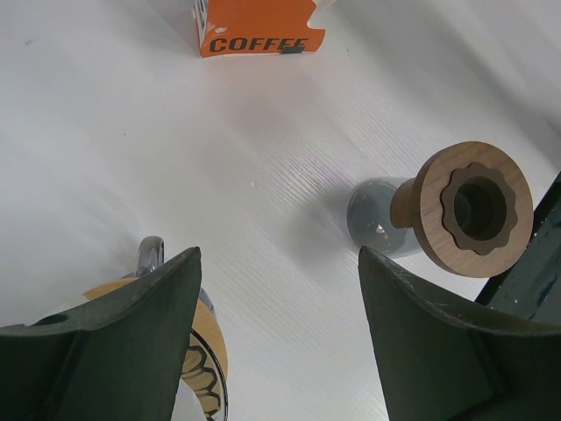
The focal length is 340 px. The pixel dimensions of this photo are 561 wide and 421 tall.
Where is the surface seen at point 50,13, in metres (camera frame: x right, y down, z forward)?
(-0.214, -0.183, 0.312)

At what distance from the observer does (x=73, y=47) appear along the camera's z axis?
1.033ft

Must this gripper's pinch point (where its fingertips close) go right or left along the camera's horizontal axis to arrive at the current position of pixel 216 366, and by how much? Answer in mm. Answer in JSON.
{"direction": "left", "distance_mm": 33}

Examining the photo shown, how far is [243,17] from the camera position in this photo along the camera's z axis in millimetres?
284

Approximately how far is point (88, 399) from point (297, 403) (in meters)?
0.326

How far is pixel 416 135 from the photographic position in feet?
1.320

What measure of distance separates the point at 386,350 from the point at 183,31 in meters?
0.350

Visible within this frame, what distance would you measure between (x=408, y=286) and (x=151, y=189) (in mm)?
281

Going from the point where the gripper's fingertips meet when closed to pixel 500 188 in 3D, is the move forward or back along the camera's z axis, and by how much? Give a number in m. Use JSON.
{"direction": "forward", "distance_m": 0.102}

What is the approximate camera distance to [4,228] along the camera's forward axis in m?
0.292

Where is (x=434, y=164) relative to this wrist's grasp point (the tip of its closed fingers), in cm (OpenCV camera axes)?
(10.8, -5.2, 9.1)

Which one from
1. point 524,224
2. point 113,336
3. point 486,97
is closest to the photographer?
point 113,336

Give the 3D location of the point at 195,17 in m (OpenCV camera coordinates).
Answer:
(-0.090, -0.198, 0.345)

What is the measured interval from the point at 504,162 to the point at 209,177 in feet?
0.830

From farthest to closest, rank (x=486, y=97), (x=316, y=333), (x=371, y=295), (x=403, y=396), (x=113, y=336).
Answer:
(x=486, y=97)
(x=316, y=333)
(x=371, y=295)
(x=403, y=396)
(x=113, y=336)

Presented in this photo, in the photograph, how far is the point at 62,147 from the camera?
1.008 ft

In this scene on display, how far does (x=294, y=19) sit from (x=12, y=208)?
0.296 m

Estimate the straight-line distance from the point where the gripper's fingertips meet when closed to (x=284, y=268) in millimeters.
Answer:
206

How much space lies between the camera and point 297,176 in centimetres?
36.2

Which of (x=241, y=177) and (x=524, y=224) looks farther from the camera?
(x=241, y=177)

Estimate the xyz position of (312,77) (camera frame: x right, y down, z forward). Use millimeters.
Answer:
(32, -148, 373)

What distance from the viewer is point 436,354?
0.245 ft

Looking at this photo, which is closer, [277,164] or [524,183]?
[524,183]

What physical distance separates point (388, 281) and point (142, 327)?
72mm

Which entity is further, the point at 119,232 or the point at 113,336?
the point at 119,232

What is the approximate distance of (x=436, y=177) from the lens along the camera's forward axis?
0.240 metres

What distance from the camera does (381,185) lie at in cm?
38.4
